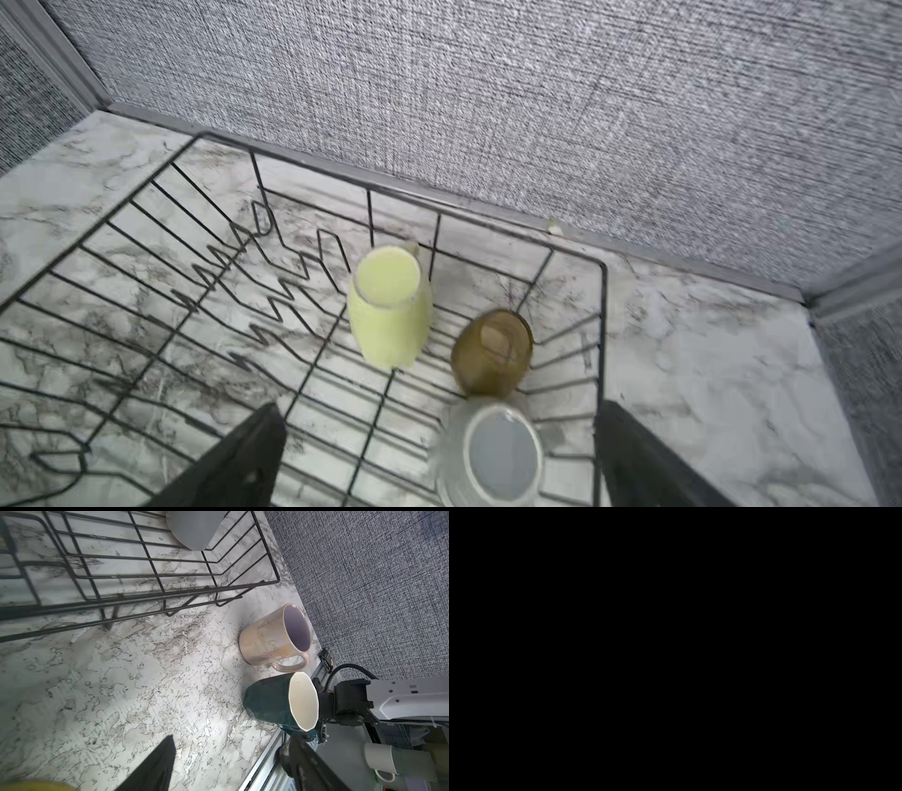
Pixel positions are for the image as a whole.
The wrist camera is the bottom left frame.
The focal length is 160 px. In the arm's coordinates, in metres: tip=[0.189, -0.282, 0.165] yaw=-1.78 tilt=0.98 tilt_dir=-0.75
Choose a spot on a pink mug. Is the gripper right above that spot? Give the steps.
Pink mug: at (269, 642)
Where the gripper would land: (157, 727)
Gap right in the image ≈ 0.142 m
Gap up in the image ≈ 0.124 m
Image right, in the arm's axes = (cos(yaw), sin(yaw)) = (cos(-1.78), sin(-1.78)) = (-0.208, -0.978)
Image up, in the arm's axes = (-sin(yaw), cos(yaw)) = (0.978, -0.208)
Move = gap right · image right + gap up · image up = 0.142 · (-0.208, -0.978) + 0.124 · (0.978, -0.208) = (0.092, -0.165) m
Target = tip + move = (0.189, -0.282) + (0.092, -0.165) = (0.281, -0.447) m
Length of the move = √(0.092² + (-0.165)²) = 0.189 m
Lined up (within 0.02 m)? 0.189 ≥ 0.02, so no
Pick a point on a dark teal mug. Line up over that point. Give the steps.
Dark teal mug: at (274, 702)
Where the gripper would land: (157, 727)
Gap right in the image ≈ 0.139 m
Gap up in the image ≈ 0.030 m
Image right, in the arm's axes = (cos(yaw), sin(yaw)) = (cos(-1.78), sin(-1.78)) = (-0.208, -0.978)
Image up, in the arm's axes = (-sin(yaw), cos(yaw)) = (0.978, -0.208)
Move = gap right · image right + gap up · image up = 0.139 · (-0.208, -0.978) + 0.030 · (0.978, -0.208) = (0.000, -0.142) m
Target = tip + move = (0.189, -0.282) + (0.000, -0.142) = (0.189, -0.424) m
Length of the move = √(0.000² + (-0.142)²) = 0.142 m
Lined up to begin with (within 0.02 m)? 0.142 ≥ 0.02, so no
